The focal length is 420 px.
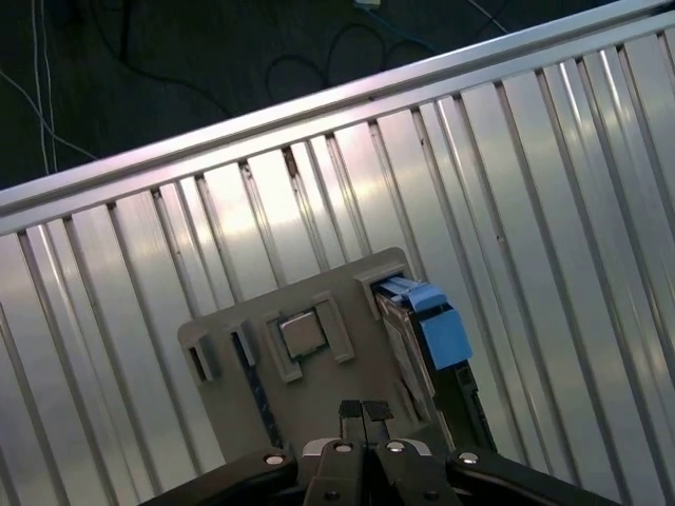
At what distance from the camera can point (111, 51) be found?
1171mm

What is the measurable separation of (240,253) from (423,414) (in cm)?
19.8

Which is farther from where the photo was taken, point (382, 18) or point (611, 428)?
point (382, 18)

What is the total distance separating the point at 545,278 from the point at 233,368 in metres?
0.288

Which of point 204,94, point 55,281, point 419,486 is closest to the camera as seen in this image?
point 419,486

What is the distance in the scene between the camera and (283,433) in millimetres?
359

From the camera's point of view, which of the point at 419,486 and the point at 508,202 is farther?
the point at 508,202

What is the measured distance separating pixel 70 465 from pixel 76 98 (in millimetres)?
1152

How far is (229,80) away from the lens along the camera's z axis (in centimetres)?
118.7

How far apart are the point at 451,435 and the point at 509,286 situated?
19.8 cm

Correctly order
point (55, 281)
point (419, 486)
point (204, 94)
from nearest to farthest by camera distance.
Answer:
point (419, 486)
point (55, 281)
point (204, 94)

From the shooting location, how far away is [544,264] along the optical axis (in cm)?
37.6

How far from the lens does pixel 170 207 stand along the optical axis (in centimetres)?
36.3

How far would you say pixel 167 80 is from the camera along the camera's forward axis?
3.872 feet

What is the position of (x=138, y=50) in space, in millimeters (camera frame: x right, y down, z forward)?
(-560, -594, 1174)

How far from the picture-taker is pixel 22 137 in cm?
117.6

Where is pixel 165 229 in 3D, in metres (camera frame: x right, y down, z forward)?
(-0.150, -0.026, 0.366)

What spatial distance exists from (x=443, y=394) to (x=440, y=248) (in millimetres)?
179

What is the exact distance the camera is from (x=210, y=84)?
1.186 m

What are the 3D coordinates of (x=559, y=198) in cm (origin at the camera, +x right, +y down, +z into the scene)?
(20.3, -5.5, 37.6)

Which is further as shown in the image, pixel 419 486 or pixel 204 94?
pixel 204 94

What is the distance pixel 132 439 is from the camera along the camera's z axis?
1.185 ft

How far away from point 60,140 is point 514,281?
1291mm
